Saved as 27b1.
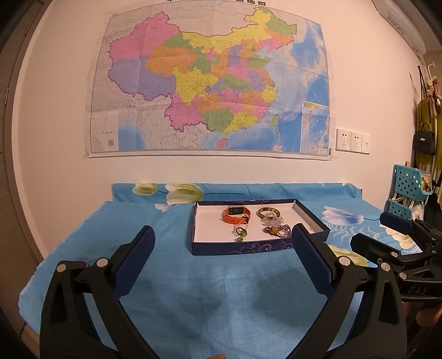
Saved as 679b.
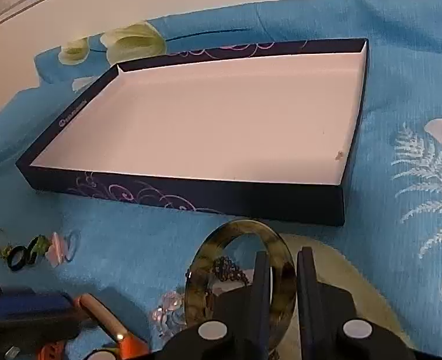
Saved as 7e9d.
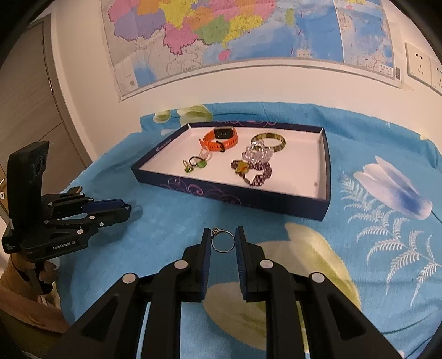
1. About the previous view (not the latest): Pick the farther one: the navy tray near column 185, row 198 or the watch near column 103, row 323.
the navy tray
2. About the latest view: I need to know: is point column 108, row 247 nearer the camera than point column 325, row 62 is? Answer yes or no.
yes
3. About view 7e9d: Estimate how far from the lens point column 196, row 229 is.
about 18.3 cm
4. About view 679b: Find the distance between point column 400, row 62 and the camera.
about 28.4 cm
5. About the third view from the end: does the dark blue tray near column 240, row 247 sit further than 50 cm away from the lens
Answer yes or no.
no
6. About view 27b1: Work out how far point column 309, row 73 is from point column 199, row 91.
about 40.8 cm
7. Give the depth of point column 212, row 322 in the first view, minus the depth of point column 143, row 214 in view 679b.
-9.0 cm
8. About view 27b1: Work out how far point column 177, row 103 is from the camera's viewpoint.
about 48.2 cm
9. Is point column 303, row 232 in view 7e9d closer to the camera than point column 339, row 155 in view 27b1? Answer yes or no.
yes
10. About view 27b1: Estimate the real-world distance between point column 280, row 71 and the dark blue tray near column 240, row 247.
about 54.2 cm
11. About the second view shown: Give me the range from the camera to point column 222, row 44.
about 42.8 cm
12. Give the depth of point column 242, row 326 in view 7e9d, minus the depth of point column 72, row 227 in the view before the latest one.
-16.2 cm
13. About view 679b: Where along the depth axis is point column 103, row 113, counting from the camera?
about 38.9 cm
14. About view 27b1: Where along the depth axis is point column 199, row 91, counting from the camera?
about 47.6 cm
